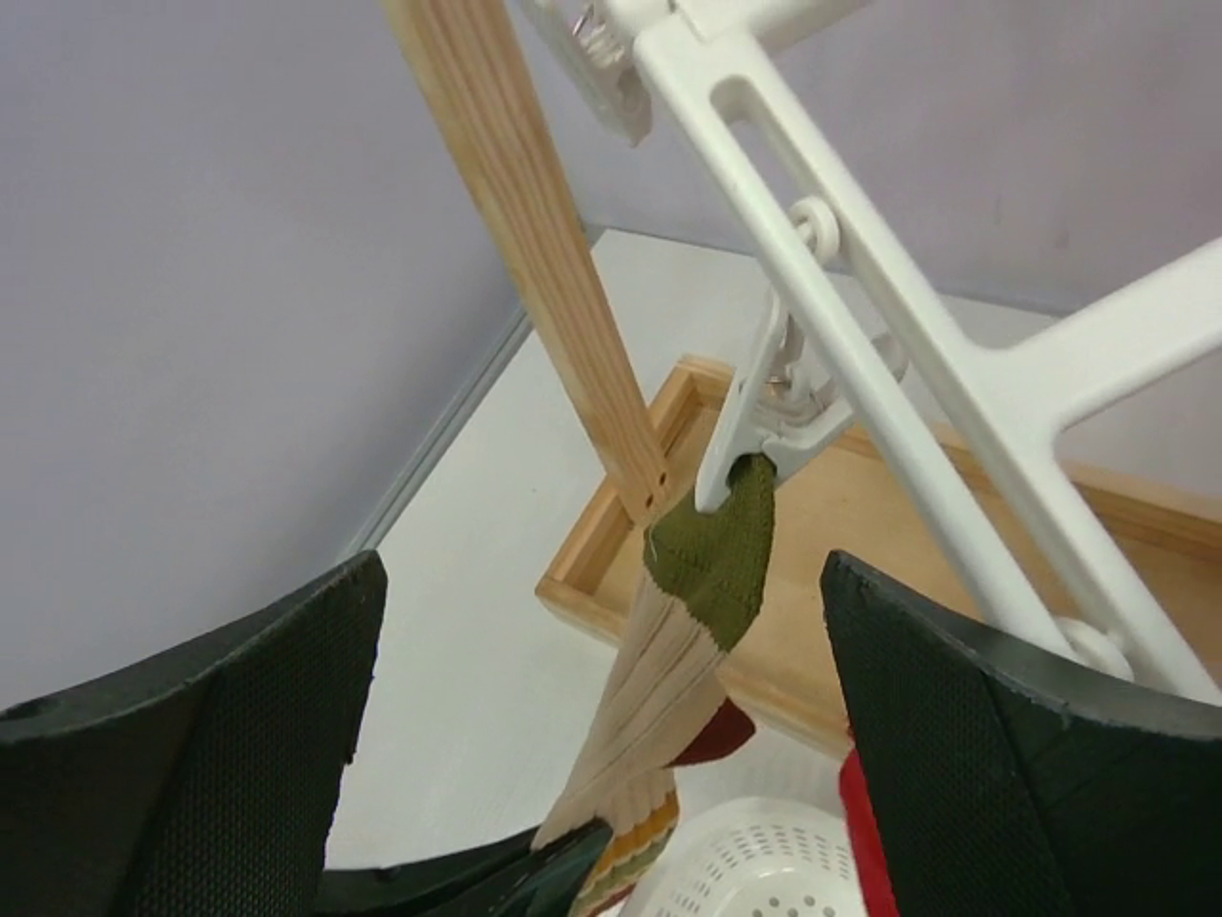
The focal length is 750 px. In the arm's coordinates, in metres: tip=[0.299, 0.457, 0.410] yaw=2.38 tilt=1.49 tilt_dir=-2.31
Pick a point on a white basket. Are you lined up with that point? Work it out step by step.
White basket: pixel (753, 858)
Going straight down, the gripper lands at: (697, 732)
Gap right in the picture: about -0.009 m, after correcting for the viewing angle (in raw pixels, the point is right of the landing spot)
Gap up in the picture: about -0.007 m
Picture right, in the arm's axes = (cos(yaw), sin(yaw)) = (cos(2.38), sin(2.38)) = (-0.724, 0.690)
Picture up, in the arm's axes = (-sin(yaw), cos(yaw)) = (-0.690, -0.724)
Move = gap right * picture right + gap up * picture up = -0.009 * (-0.724, 0.690) + (-0.007) * (-0.690, -0.724) = (0.011, -0.001) m
Goal = tip + move = (0.299, 0.457) + (0.011, -0.001) = (0.310, 0.456) m
Length of the move = sqrt(0.011^2 + (-0.001)^2) = 0.011 m
Lined up (within 0.02 m)? 0.011 < 0.02, so yes
